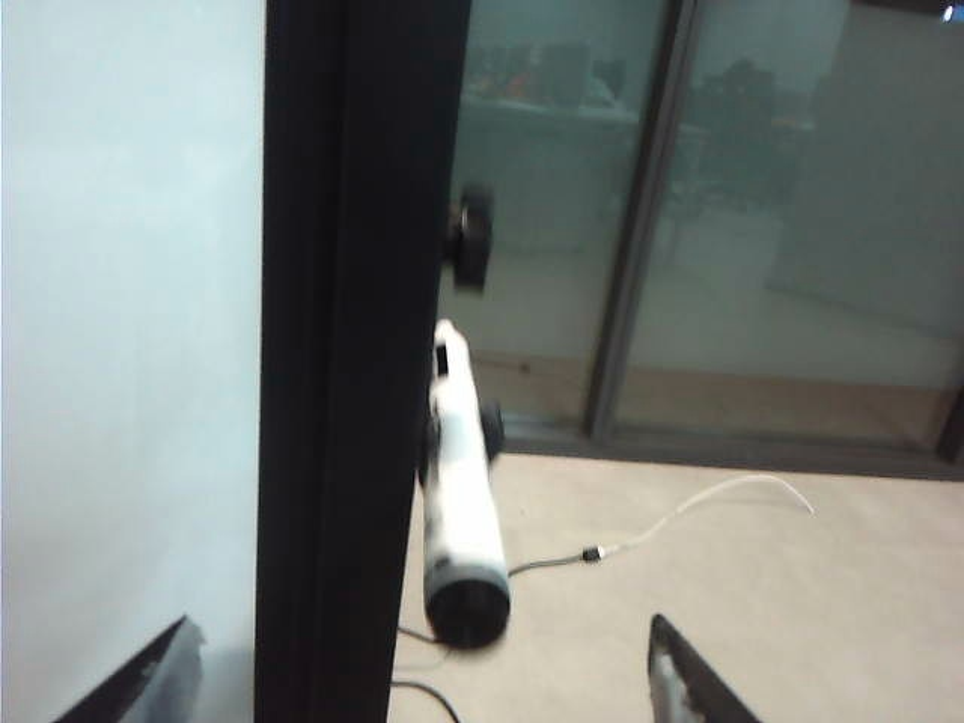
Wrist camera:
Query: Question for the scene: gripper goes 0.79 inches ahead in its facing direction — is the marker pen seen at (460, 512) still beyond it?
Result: Yes.
